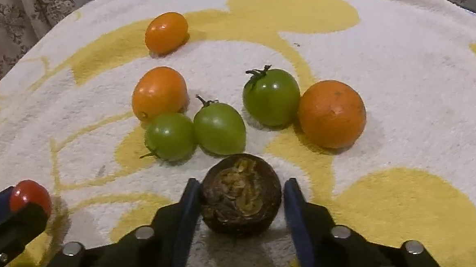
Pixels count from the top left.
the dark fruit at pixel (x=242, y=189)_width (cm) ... 3.7
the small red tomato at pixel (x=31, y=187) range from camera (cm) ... 10.1
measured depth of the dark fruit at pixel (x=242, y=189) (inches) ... 4.2
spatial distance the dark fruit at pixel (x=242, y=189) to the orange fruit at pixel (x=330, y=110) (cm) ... 6.0
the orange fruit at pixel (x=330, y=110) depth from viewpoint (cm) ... 12.4
